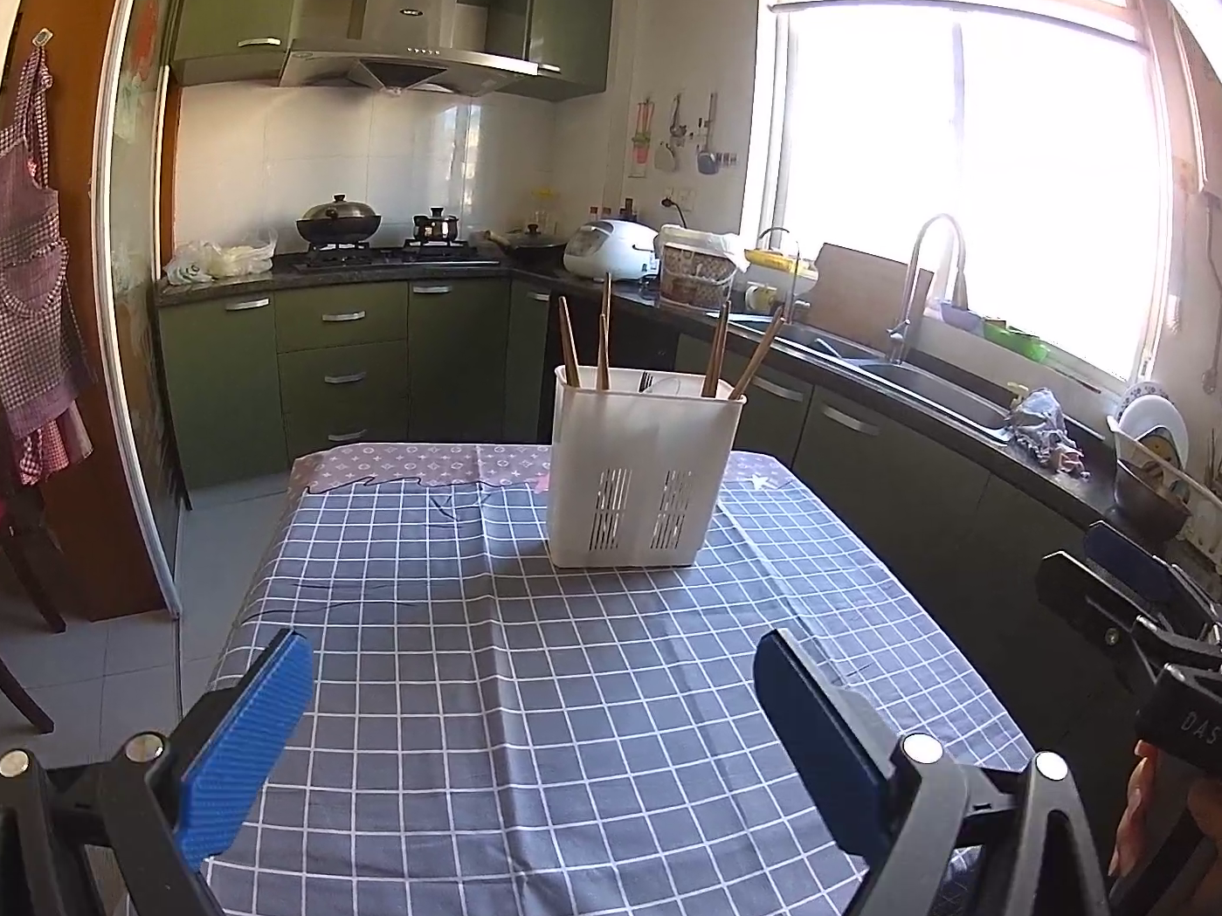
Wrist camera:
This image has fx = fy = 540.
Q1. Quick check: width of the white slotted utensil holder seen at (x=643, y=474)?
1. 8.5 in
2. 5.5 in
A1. 2

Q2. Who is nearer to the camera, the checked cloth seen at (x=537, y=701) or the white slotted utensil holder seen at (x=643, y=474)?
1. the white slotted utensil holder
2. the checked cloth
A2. 2

